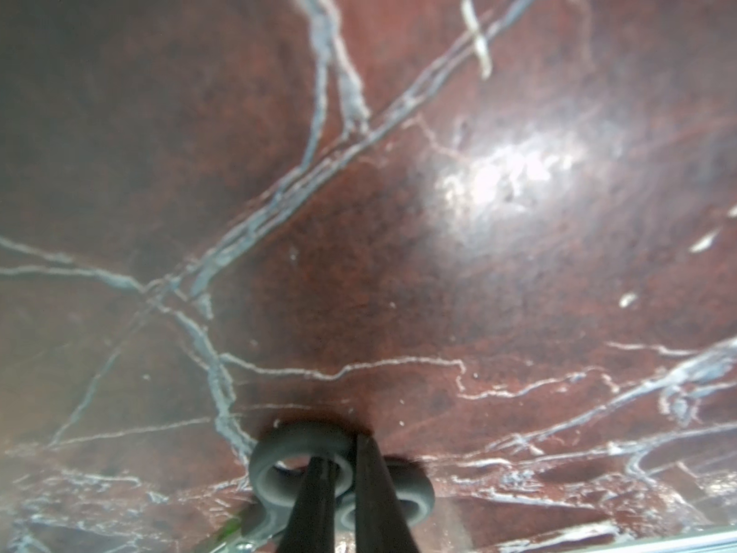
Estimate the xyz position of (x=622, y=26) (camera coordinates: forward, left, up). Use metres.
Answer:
(0.044, -0.033, 0.031)

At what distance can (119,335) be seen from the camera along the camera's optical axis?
0.065 metres

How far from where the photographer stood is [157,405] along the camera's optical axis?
0.259 ft

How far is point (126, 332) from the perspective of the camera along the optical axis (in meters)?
0.065

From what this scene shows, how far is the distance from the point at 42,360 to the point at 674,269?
140 mm

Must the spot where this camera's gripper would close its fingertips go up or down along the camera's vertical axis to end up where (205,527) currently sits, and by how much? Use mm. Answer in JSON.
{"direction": "down", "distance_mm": 48}

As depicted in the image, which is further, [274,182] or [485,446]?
[485,446]

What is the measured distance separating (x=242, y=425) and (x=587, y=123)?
10.0 cm

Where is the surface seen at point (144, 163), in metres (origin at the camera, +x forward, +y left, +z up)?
(0.046, 0.036, 0.017)

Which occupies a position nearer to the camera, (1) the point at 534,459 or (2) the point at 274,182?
(2) the point at 274,182

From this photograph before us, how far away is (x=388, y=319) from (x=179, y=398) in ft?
0.194

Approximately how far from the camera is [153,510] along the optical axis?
11.2 cm

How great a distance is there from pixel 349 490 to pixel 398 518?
3.8 cm

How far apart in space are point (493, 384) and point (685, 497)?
0.390 feet

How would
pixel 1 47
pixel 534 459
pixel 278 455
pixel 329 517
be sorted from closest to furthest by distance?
pixel 1 47
pixel 329 517
pixel 278 455
pixel 534 459

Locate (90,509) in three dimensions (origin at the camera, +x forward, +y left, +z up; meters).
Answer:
(0.109, 0.106, -0.083)

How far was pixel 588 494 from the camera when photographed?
0.127 meters

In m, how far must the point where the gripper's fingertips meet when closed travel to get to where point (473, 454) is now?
0.043

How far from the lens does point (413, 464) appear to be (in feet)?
0.347

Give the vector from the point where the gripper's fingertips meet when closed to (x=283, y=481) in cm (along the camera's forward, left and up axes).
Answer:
(0.1, 1.9, -1.1)

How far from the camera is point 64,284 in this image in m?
0.056

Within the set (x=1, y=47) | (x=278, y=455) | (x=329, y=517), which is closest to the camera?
(x=1, y=47)

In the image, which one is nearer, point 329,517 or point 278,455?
point 329,517

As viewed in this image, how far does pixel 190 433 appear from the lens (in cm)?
8.7

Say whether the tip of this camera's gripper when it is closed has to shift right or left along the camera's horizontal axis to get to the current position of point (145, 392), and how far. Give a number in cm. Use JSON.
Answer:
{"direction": "left", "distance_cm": 5.0}

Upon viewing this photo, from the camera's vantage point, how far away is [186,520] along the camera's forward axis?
11.9cm
